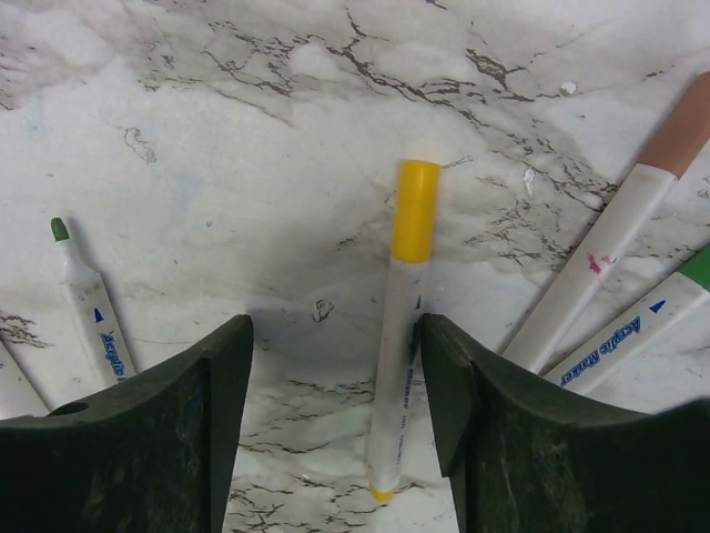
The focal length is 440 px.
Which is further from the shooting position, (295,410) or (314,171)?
(295,410)

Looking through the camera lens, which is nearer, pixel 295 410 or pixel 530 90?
pixel 530 90

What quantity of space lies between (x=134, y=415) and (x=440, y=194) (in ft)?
0.346

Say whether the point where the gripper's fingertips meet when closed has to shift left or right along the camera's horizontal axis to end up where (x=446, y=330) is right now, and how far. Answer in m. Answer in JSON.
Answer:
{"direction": "right", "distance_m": 0.032}

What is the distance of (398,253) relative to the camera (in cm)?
13.9

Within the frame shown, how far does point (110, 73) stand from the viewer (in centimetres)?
13.2

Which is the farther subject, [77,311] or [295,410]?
[295,410]

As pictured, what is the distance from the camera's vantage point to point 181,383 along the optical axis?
0.088 meters

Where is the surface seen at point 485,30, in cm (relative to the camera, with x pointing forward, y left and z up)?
(12.7, -3.8, 7.0)

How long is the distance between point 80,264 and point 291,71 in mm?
94

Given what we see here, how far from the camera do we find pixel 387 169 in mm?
138

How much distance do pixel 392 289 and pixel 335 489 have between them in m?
0.088

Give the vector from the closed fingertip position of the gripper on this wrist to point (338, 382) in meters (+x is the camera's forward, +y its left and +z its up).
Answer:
(0.010, 0.000, -0.023)

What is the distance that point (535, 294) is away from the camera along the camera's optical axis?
5.85 inches

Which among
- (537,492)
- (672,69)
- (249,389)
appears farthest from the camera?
(249,389)

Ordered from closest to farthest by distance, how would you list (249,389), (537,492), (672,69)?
(537,492) < (672,69) < (249,389)

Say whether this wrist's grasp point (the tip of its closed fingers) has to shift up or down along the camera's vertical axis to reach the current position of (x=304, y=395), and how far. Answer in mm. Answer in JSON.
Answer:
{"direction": "down", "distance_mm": 29}

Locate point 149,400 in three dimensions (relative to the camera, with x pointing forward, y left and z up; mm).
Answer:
(77, 37, -23)

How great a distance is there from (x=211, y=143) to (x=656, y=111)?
0.451 ft

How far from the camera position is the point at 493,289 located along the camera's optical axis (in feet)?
0.487

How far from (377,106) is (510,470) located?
105mm

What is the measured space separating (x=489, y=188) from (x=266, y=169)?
0.071 meters

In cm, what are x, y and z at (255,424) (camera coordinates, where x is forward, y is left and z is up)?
(16.5, 3.8, -5.9)

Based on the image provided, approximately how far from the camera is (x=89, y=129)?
0.447 feet

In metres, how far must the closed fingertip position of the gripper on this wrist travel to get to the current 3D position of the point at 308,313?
0.011

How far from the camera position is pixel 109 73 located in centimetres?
13.2

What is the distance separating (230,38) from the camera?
5.06 inches
